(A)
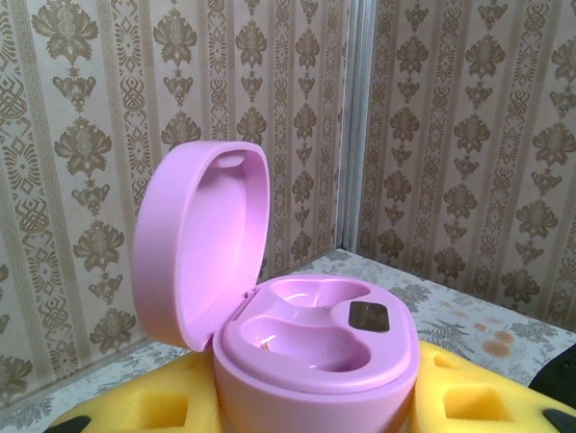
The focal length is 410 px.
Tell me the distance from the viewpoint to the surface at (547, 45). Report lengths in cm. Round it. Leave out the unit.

63

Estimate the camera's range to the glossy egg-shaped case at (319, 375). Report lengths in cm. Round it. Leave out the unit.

6

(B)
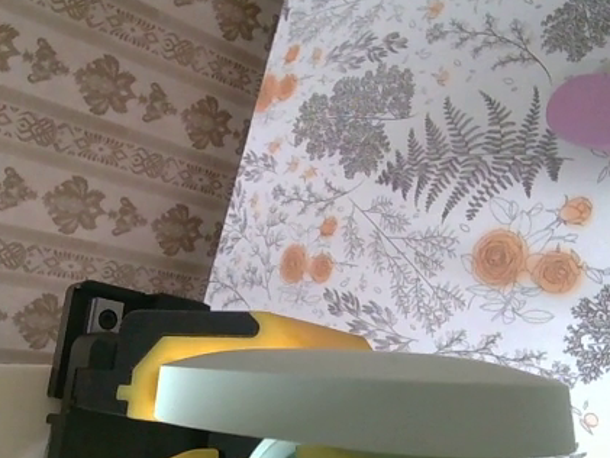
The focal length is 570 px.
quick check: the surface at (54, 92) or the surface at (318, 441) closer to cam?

surface at (318, 441)

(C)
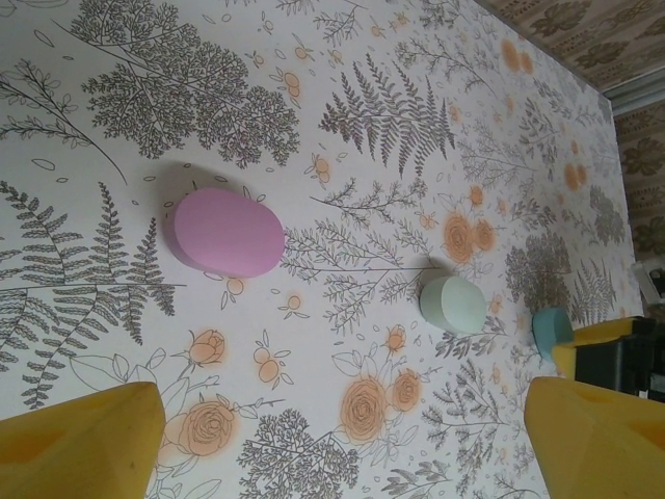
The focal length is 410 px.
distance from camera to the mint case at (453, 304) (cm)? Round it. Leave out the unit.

30

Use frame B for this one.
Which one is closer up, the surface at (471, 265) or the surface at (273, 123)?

surface at (471, 265)

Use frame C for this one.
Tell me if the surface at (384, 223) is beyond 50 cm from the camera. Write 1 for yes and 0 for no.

0

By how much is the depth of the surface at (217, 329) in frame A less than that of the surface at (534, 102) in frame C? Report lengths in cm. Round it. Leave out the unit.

42

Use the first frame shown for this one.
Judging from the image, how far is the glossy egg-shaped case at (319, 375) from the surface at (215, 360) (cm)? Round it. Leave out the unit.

2

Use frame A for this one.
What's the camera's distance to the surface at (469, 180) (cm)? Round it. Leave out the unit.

77

